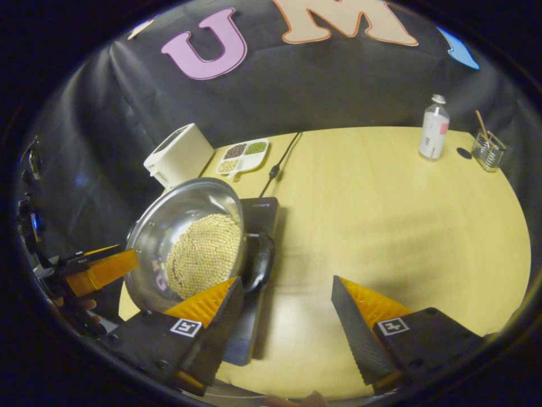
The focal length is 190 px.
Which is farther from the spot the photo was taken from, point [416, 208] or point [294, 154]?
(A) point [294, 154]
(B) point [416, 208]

(A)

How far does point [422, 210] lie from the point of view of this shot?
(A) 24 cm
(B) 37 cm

(A)

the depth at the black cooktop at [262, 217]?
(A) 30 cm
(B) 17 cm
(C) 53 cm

(A)

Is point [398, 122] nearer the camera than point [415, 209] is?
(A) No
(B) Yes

(A)

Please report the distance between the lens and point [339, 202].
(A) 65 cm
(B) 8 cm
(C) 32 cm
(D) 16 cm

(C)

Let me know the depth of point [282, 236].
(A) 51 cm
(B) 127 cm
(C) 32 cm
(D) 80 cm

(C)

